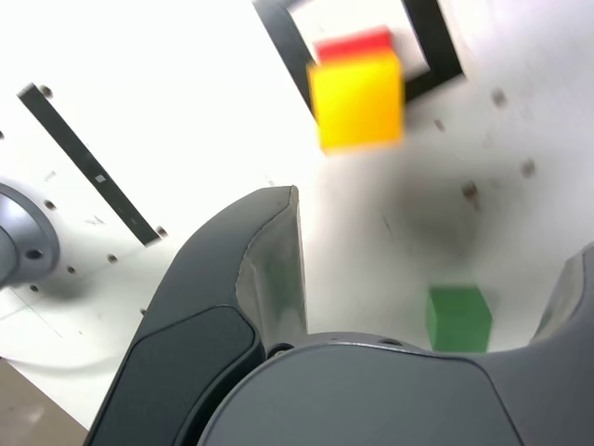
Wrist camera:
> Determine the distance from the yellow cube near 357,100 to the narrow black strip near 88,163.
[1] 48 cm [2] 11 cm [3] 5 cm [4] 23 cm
[4]
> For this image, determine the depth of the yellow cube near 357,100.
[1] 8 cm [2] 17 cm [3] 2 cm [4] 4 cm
[2]
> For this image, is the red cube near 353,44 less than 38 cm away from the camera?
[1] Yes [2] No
[1]
